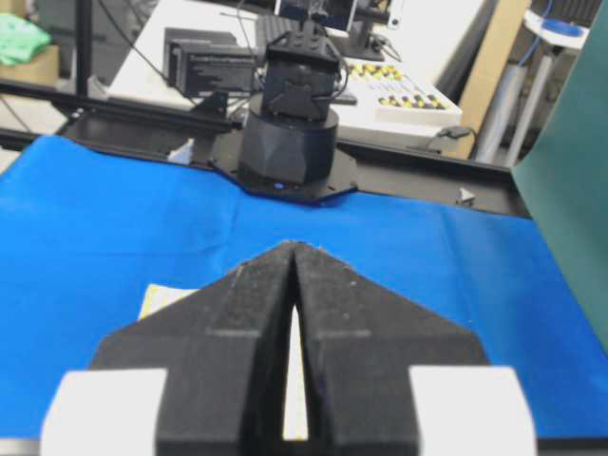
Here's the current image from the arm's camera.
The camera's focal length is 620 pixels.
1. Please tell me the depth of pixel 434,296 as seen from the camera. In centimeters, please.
62 cm or so.
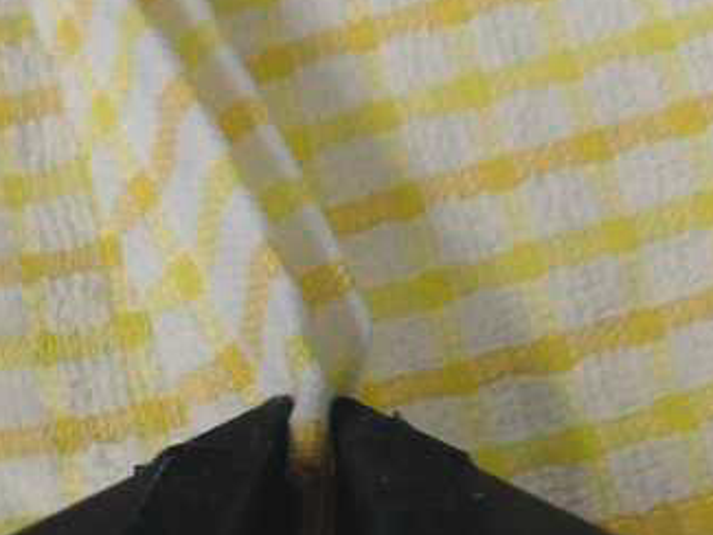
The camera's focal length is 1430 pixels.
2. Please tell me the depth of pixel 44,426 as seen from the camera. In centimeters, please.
19 cm or so.
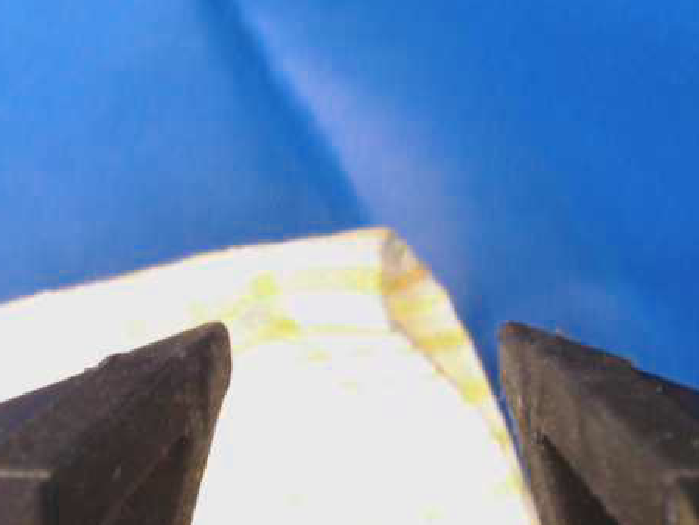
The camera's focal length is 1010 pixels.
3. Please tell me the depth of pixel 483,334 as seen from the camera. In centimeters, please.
24 cm or so.
